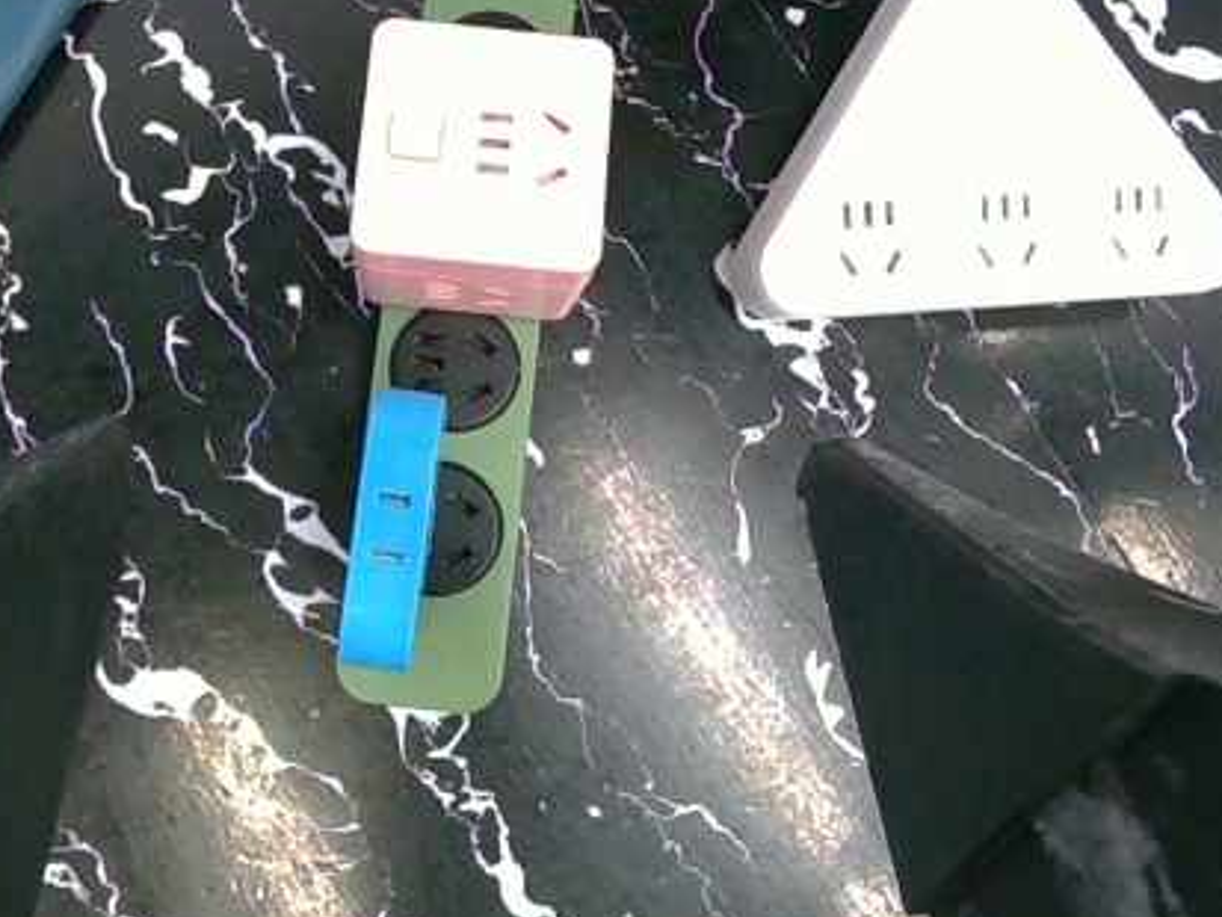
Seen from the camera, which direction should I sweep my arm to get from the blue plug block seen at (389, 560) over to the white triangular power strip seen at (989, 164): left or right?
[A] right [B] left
[A]
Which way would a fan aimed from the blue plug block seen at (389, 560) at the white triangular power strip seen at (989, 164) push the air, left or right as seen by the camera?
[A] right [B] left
[A]
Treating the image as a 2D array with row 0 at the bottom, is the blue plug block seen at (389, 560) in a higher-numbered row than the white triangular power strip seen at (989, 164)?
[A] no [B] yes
[A]
